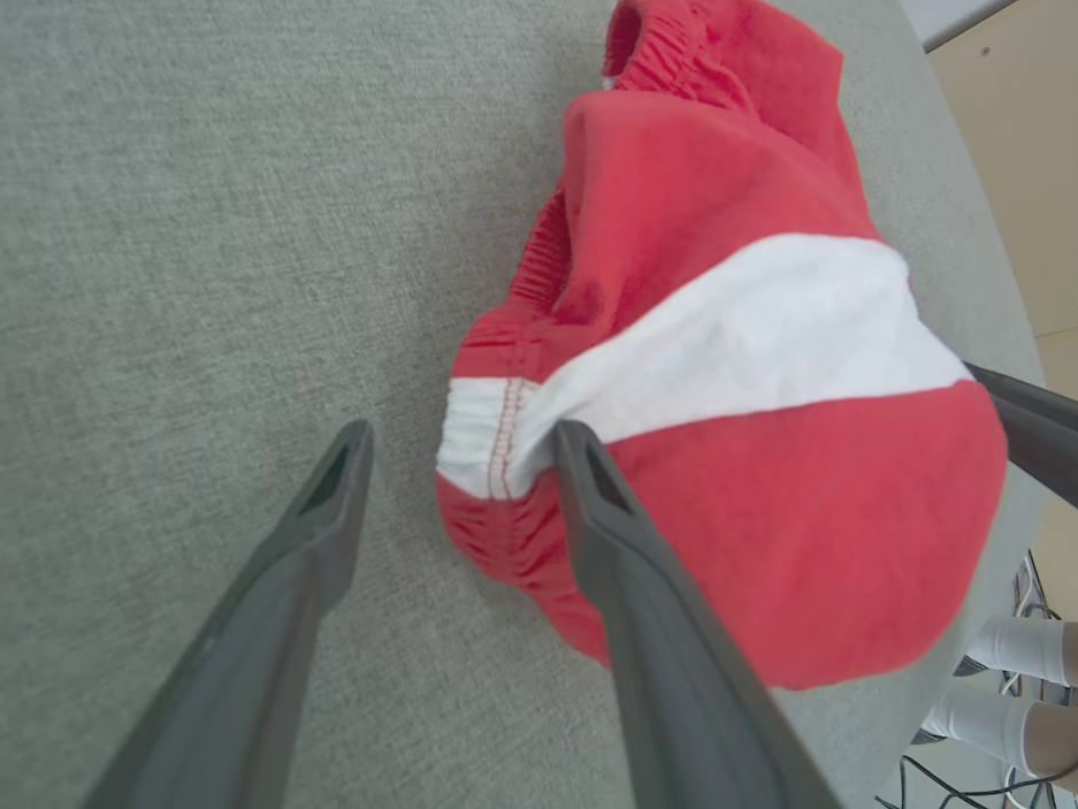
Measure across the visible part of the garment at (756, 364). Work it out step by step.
True size ≈ 12.0 cm
Edge pixels: (522, 258), (1002, 477)
Size in the image = √((1002 − 522)² + (477 − 258)²) = 528 px
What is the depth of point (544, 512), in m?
0.103
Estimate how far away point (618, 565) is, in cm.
7.4
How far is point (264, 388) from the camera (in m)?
0.109
